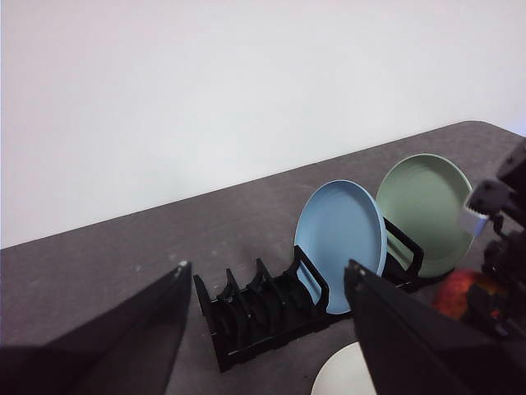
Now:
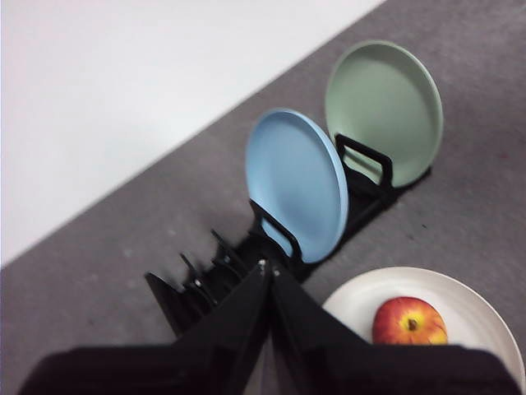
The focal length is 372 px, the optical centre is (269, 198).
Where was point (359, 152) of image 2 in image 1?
[397, 238]
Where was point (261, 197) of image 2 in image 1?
[306, 245]
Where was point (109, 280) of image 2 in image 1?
[150, 274]
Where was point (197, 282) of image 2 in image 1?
[230, 300]
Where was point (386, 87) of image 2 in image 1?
[434, 193]
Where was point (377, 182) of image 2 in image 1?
[405, 268]
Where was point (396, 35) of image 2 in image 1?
[447, 157]
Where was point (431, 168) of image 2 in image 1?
[454, 271]
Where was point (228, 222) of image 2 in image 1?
[266, 260]
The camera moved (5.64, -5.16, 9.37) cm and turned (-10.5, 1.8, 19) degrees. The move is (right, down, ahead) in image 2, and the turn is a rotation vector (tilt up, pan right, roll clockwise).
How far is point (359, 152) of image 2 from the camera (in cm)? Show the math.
Same point in image 1: (397, 238)
Lens distortion: small
With the camera's turn undone = (397, 238) rotated by (10.5, -1.8, -19) degrees = (380, 129)
Disparity in y = 129 - 152 = -23 px
Pixels from centre = 129 - 198 = -69 px
Depth = (focal length * move down - pixels from centre * move ahead) / disparity = (372 * (-5.16) - (-69) * 9.37) / (-23) = (-1919.52 - (-646.53)) / (-23) = -1272.99 / (-23) = 55.3 cm
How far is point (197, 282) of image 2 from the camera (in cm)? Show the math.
Same point in image 1: (230, 300)
Lens distortion: small
With the camera's turn undone = (230, 300) rotated by (10.5, -1.8, -19) degrees = (243, 239)
Disparity in x = 243 - 197 = 46 px
Pixels from centre = 243 - 269 = -26 px
Depth = (focal length * move right - pixels from centre * move ahead) / disparity = (372 * 5.64 - (-26) * 9.37) / 46 = (2098.08 - (-243.62)) / 46 = 2341.7 / 46 = 50.9 cm
